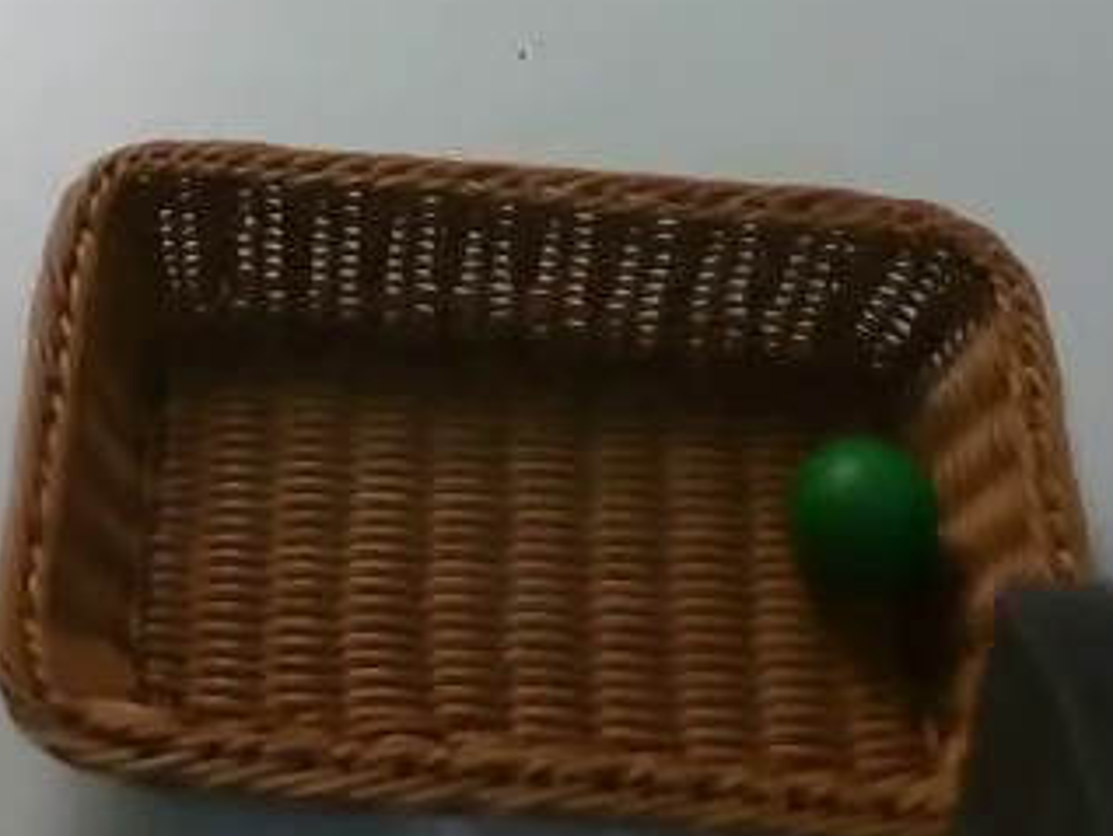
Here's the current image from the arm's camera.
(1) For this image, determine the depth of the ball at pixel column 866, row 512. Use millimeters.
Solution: 622 millimeters from the camera.
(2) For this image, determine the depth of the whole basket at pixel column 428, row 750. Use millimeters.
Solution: 550 millimeters from the camera.
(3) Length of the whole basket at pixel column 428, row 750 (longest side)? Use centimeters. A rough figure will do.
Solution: My estimate is 29 centimeters.
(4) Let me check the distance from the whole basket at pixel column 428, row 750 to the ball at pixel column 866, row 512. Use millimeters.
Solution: It comes to 157 millimeters.
